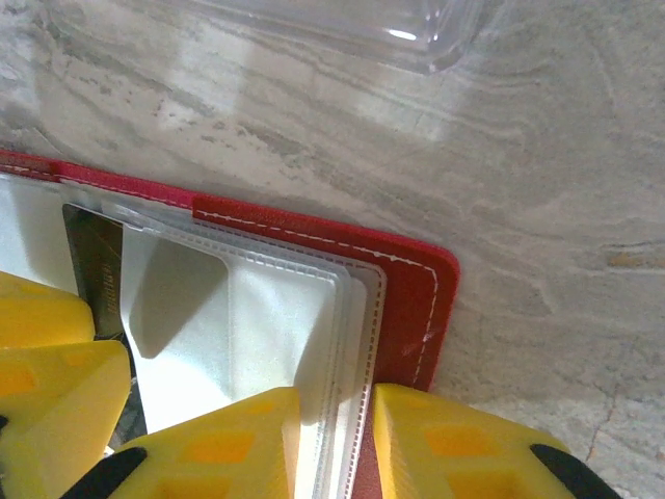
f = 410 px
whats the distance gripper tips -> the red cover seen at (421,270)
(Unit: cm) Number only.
3.8

